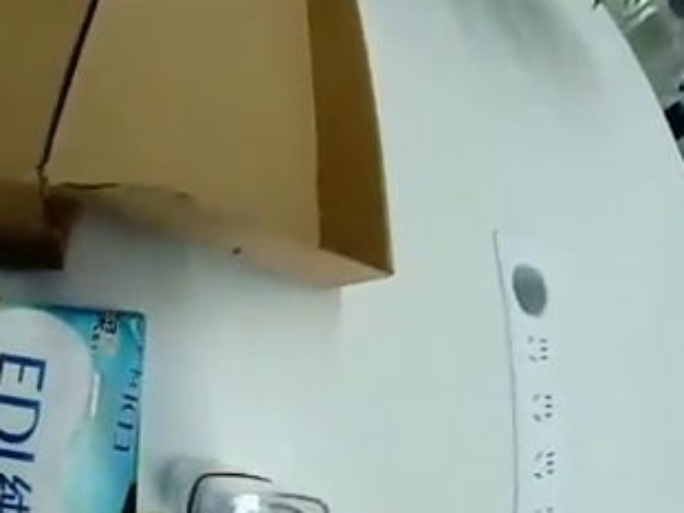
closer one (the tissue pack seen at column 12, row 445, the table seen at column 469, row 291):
tissue pack
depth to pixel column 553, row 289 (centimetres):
35.5
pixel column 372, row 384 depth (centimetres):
25.2
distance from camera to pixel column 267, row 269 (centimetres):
24.5
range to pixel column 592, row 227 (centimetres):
42.1
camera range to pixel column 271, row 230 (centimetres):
16.4
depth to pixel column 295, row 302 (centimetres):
24.7
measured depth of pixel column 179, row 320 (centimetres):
21.5
